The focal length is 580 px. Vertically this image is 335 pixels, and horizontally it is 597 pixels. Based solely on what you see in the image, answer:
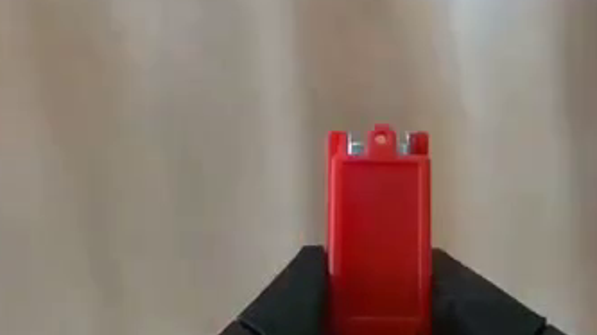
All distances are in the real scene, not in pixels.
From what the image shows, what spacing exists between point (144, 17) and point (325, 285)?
0.387 feet

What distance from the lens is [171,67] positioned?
0.17 metres

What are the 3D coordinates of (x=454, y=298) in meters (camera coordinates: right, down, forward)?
(0.022, 0.019, 0.081)

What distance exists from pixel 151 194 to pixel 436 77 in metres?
0.09

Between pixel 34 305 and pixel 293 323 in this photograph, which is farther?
pixel 34 305

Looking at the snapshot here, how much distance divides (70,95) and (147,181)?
0.04 m

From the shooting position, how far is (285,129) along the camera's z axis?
0.17 meters

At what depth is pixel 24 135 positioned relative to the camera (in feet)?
0.62

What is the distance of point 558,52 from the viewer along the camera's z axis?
0.15m

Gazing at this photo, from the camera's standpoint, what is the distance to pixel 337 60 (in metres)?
0.16

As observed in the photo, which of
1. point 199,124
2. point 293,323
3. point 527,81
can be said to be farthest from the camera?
point 199,124

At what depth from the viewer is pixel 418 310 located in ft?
0.29

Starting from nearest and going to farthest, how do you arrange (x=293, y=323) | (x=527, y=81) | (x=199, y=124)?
(x=293, y=323) < (x=527, y=81) < (x=199, y=124)

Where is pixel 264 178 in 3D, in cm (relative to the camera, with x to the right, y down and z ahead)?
(-1.0, 0.3, 16.8)

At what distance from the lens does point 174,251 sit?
177 mm

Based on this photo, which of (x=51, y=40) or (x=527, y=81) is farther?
(x=51, y=40)

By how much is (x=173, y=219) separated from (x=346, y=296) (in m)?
0.10

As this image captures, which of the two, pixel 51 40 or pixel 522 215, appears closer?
pixel 522 215

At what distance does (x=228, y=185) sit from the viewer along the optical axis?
171mm

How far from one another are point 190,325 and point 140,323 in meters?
0.02

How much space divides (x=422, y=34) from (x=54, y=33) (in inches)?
4.41

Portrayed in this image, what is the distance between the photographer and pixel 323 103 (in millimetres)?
163

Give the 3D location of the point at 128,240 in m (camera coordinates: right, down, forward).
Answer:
(-0.052, 0.023, 0.180)
